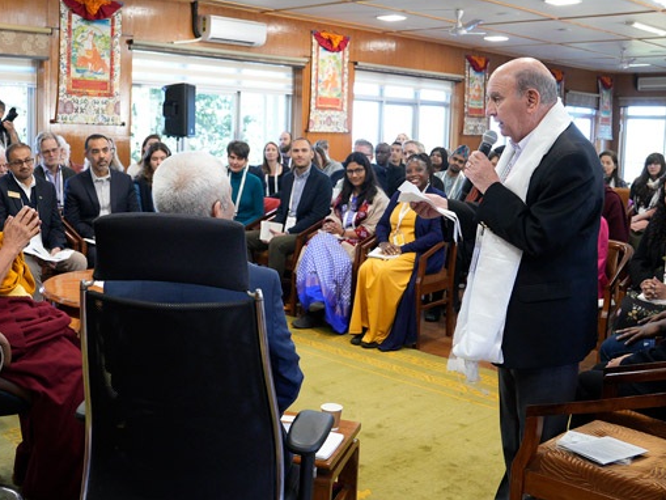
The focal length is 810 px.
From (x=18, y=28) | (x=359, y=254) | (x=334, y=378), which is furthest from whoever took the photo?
(x=18, y=28)

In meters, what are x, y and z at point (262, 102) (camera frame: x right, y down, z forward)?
(-0.88, -1.84, 10.15)

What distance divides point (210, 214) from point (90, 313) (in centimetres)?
44

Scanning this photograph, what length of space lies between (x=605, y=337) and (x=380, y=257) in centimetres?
157

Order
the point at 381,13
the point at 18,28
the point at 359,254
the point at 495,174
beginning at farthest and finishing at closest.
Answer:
the point at 381,13 → the point at 18,28 → the point at 359,254 → the point at 495,174

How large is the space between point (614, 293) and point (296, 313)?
2.41 m

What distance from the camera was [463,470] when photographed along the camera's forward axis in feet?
11.2

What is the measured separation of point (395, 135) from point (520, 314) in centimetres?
988

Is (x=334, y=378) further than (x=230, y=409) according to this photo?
Yes

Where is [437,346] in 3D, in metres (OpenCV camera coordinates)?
(0.71, 0.66, 5.57)

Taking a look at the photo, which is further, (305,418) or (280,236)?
(280,236)

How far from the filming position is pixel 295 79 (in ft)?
33.8

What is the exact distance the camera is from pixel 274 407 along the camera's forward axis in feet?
5.74

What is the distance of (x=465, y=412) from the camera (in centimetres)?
418

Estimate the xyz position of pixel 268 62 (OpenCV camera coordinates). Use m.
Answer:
(-0.77, -2.25, 9.75)

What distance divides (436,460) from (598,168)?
5.29 ft

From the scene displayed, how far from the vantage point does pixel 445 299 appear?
19.8 feet

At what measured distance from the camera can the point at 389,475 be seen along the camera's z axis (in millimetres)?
3342

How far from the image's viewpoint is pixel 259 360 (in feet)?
5.60

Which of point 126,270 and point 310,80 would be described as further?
point 310,80

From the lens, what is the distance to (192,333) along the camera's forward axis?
1667 millimetres

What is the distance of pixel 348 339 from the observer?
5.70 m

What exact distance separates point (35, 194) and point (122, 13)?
3543mm
